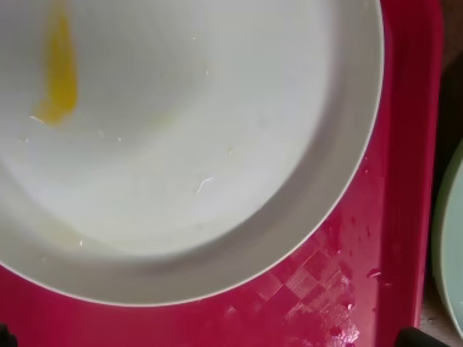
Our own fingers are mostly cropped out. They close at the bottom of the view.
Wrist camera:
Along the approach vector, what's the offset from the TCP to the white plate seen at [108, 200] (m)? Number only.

0.090

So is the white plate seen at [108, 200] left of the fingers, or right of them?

left

